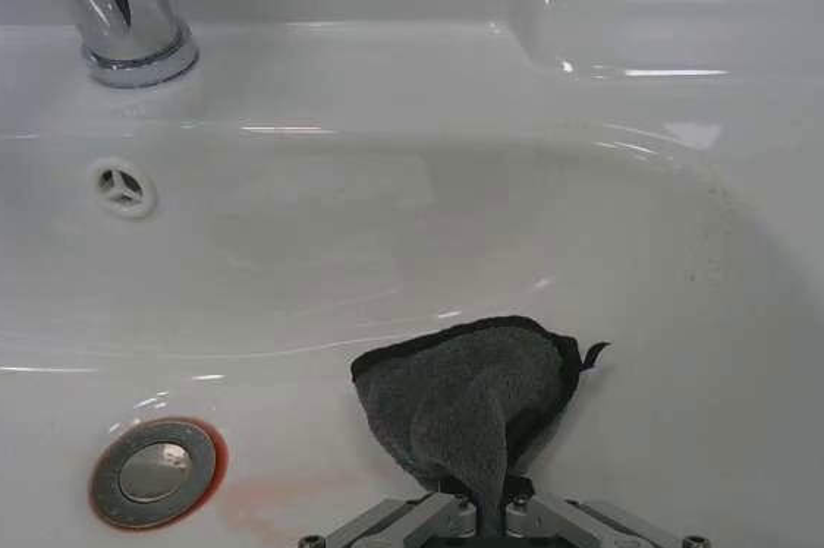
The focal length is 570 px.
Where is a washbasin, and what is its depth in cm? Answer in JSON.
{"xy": [395, 191], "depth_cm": 24.5}
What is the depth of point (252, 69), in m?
0.265
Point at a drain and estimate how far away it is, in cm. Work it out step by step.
Location: (157, 472)
Edge pixels: (94, 474), (216, 474)
Size in pixels = 216 - 94 = 122 px
Physical size ≈ 6.0 cm
Depth = focal length · physical size / size in pixels = 570 · 6.0 / 122 = 28.0 cm
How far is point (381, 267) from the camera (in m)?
0.271
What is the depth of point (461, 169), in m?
0.238
